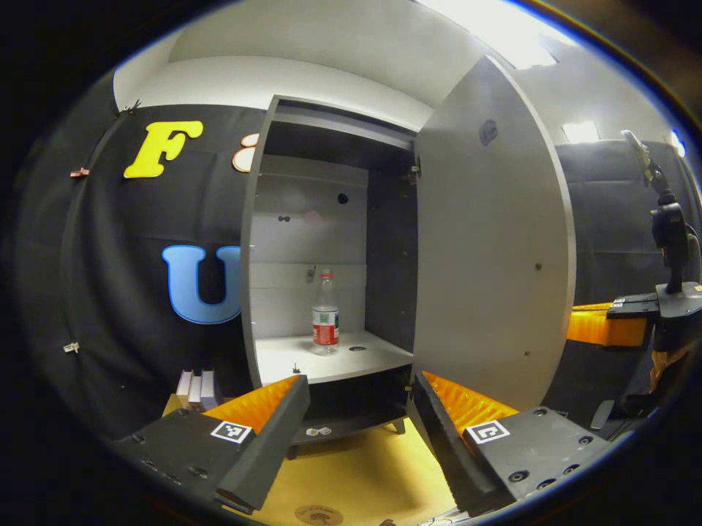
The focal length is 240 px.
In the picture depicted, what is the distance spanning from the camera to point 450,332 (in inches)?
15.91

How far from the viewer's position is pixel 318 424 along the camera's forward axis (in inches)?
17.76

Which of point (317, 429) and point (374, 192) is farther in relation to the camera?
point (374, 192)

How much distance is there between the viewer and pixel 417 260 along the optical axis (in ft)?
1.687

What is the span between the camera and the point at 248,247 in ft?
1.109

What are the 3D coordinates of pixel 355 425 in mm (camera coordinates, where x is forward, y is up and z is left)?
(452, -462, -5)

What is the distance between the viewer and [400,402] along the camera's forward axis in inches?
20.95

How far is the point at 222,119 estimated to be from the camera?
2.373 feet

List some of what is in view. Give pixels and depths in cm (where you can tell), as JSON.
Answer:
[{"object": "coaster", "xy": [319, 515]}, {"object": "bottle", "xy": [325, 313], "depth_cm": 52.0}, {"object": "white shelf", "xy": [333, 358], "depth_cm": 49.7}, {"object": "table", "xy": [363, 475]}]

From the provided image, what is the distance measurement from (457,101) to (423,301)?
20.12 inches

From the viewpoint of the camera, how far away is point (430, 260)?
1.530ft

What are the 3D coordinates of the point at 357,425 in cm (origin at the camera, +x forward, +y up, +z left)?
(45.2, -46.2, -1.1)

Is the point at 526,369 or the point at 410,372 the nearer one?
the point at 526,369

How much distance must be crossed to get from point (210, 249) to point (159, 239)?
0.688ft

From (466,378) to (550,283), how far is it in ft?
0.826

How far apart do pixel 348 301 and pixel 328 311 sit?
0.216m

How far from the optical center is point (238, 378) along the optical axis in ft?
2.298
